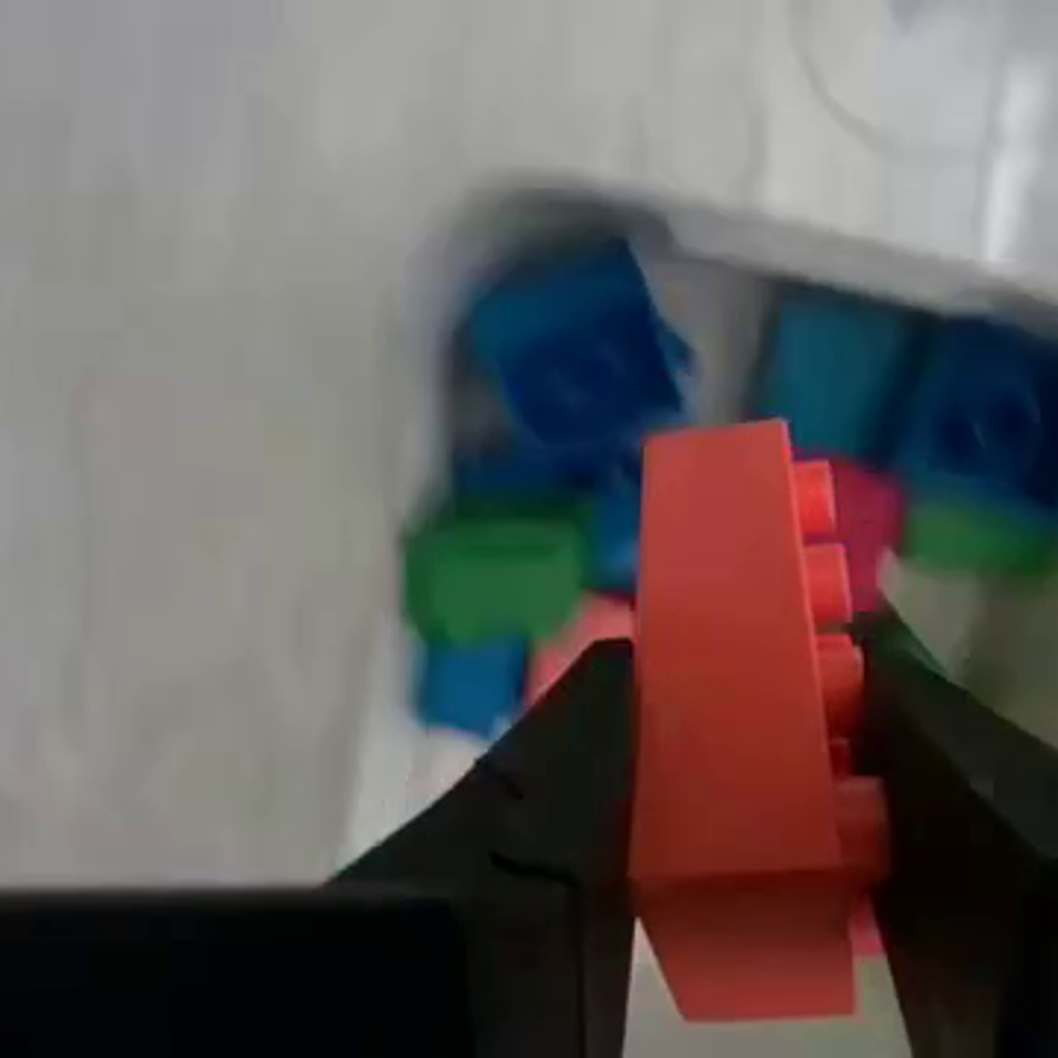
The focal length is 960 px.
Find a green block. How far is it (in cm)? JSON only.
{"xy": [495, 559], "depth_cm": 17.0}
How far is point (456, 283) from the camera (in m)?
0.164
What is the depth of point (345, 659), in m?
0.248
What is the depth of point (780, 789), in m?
0.085
